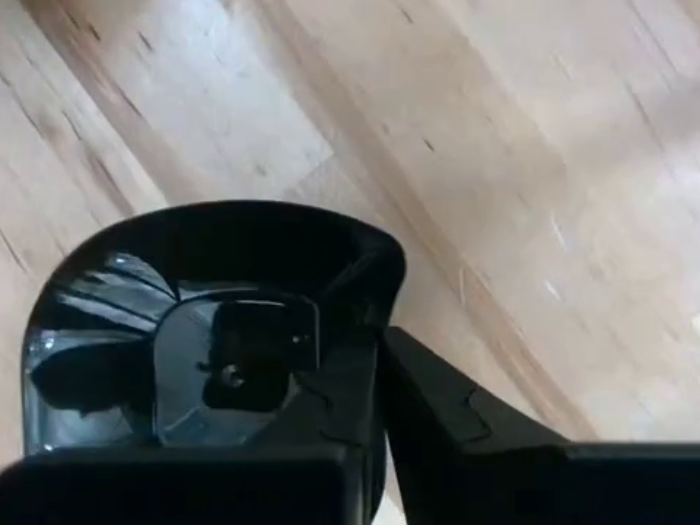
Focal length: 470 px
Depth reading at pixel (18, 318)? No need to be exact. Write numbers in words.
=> Thirteen centimetres
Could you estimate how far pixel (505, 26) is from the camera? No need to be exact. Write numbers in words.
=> Twelve centimetres
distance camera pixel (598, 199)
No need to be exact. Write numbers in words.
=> Twelve centimetres
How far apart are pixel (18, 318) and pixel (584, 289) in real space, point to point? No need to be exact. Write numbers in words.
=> Sixteen centimetres
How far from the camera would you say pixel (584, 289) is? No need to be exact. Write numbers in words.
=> Twelve centimetres
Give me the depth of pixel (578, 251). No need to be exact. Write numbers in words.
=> Twelve centimetres
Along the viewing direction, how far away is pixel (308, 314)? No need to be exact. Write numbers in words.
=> Eleven centimetres
